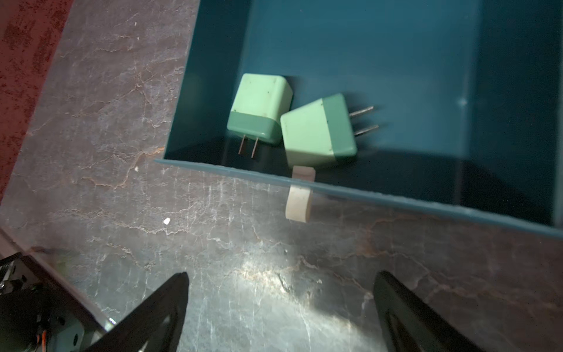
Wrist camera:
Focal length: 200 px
**Approach-axis distance from fingertips to the mint green rounded-cube plug located at (264, 93), please.**
Approximately 3.9 inches

**For alignment with the mint green rounded-cube plug located at (264, 93), is a left correction of the hand required?**
Yes

